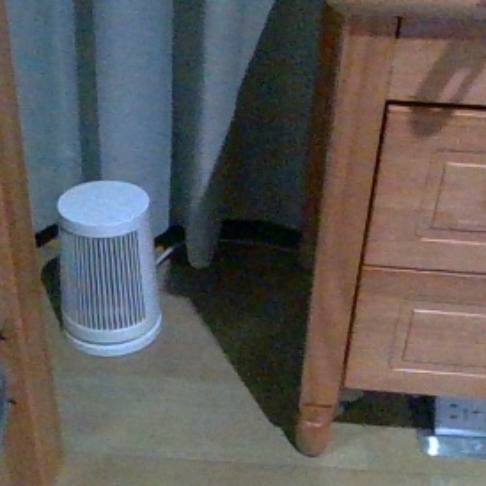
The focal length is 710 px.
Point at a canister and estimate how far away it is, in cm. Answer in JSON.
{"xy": [107, 265], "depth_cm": 84.3}
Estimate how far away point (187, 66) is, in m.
0.901
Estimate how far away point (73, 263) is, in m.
0.855
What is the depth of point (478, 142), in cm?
55.2
